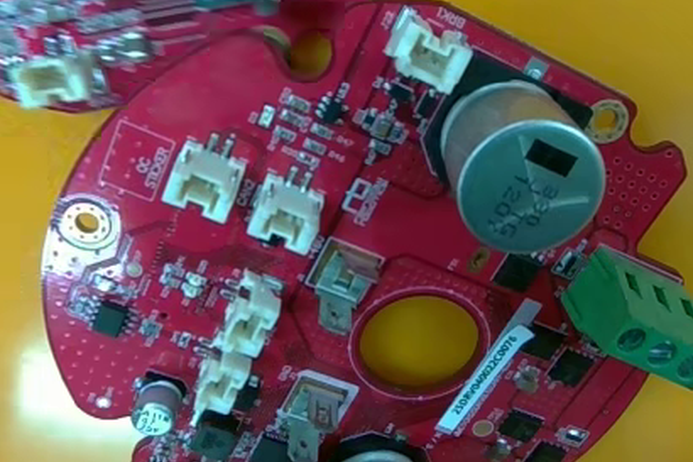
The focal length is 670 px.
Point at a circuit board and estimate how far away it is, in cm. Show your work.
Location: (330, 203)
Edges: (42, 273), (639, 239)
Apparent size = sqrt((639 - 42)^2 + (273 - 239)^2) = 598 px
Physical size ≈ 8.4 cm
Depth = focal length * physical size / apparent size = 670 * 8.4 / 598 = 9.4 cm
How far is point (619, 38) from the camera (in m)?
0.09
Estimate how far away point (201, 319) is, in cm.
9.5
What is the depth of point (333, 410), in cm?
10.2
